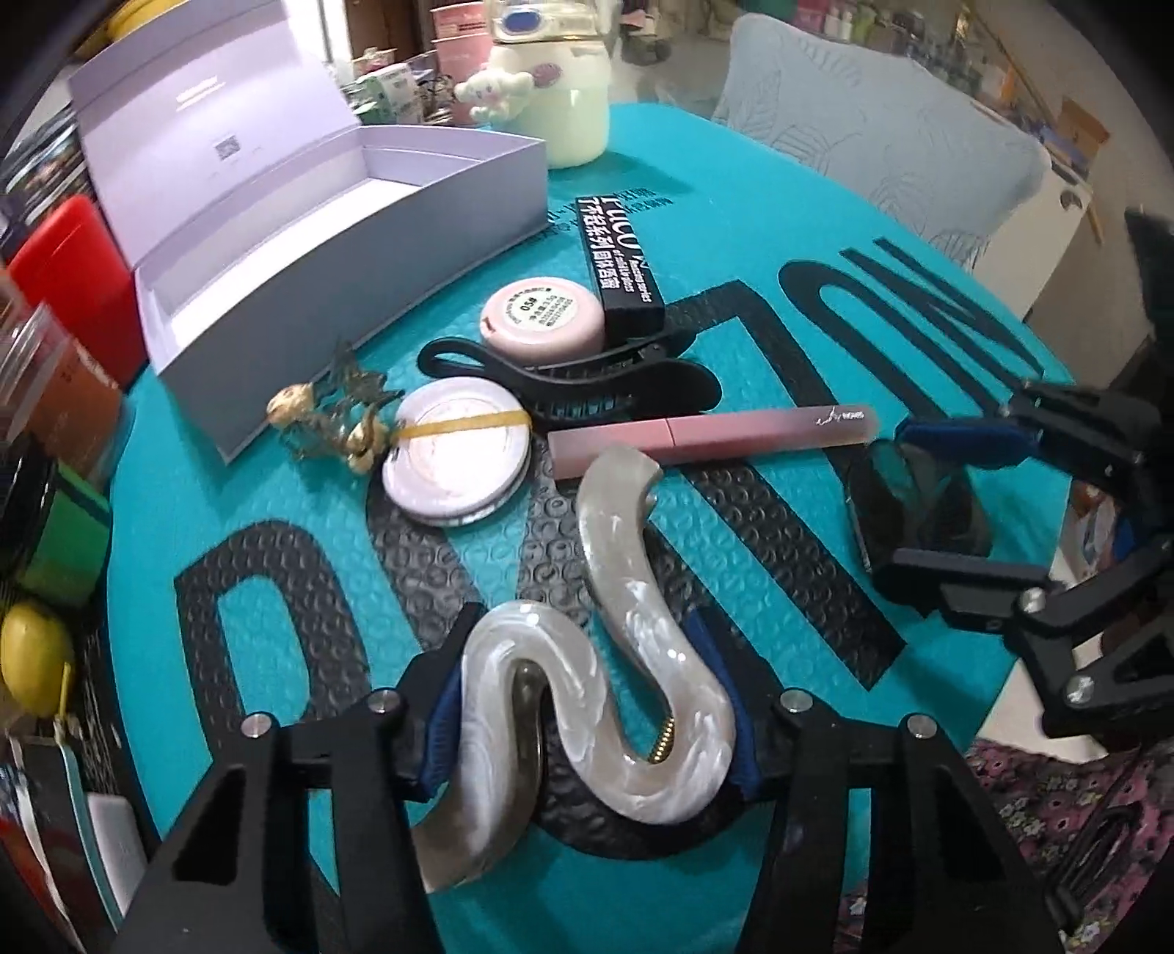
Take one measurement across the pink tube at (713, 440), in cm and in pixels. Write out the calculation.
Actual span ≈ 1.6 cm
Edge pixels: (711, 413), (716, 460)
Span in the image = √((716 - 711)² + (460 - 413)²) = 47 px
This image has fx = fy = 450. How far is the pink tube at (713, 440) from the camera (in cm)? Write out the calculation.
Distance from the camera = focal length × actual span / span in the image = 450 × 1.6 / 47 = 15.3 cm
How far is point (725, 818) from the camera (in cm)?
9.7
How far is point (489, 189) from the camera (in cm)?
18.3
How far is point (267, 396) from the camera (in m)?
0.155
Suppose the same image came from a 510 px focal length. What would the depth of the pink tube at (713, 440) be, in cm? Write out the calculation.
Distance from the camera = focal length × actual span / span in the image = 510 × 1.6 / 47 = 17.4 cm
